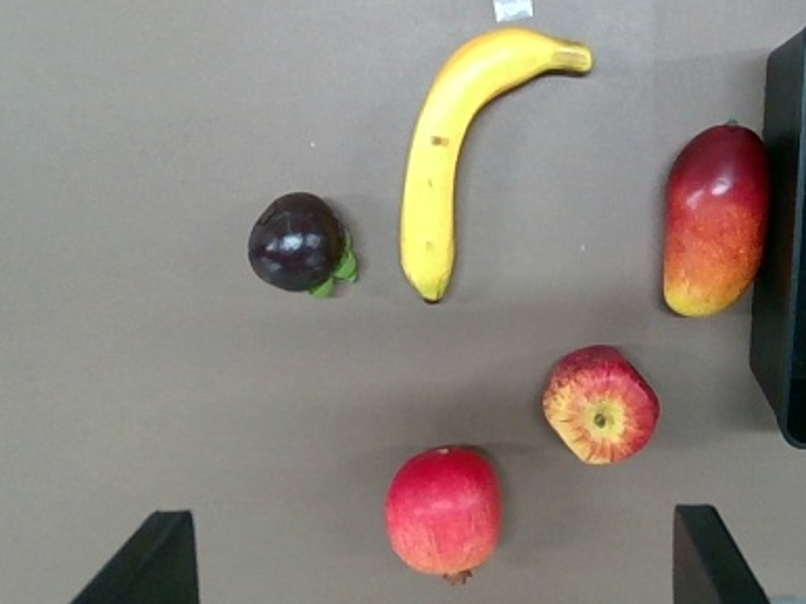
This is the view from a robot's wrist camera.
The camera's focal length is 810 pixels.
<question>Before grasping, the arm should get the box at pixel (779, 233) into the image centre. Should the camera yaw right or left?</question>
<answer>right</answer>
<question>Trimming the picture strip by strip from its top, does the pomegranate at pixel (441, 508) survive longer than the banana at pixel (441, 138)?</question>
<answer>yes</answer>
